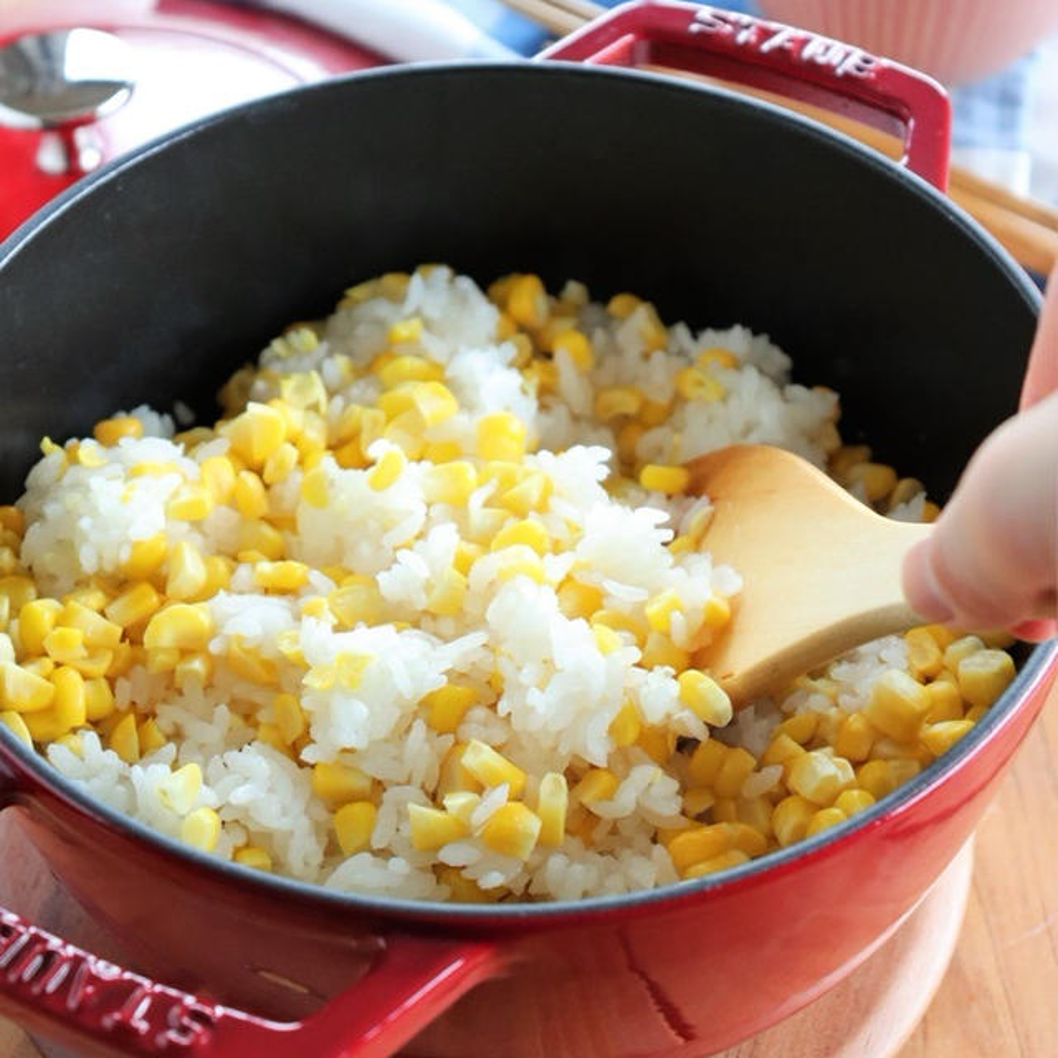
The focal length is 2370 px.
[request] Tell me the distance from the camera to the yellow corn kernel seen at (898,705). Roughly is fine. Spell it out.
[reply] Forty-three centimetres.
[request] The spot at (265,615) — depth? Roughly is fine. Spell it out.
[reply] Forty-five centimetres.
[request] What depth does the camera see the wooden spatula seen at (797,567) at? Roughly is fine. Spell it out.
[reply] Forty-five centimetres.
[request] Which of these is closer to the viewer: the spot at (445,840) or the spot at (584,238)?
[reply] The spot at (445,840).
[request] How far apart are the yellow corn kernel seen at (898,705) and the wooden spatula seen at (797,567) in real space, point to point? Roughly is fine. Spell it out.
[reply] Four centimetres.
